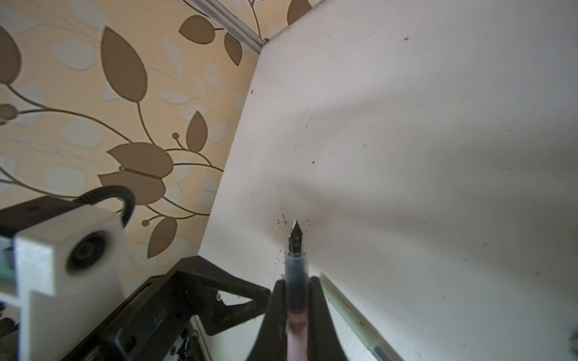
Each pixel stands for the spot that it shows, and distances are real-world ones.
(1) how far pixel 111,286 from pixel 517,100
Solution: 32.5 cm.
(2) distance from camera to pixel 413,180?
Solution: 20.2 cm.
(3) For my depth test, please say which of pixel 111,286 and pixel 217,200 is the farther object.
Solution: Pixel 217,200.
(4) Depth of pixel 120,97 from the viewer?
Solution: 48.6 cm.
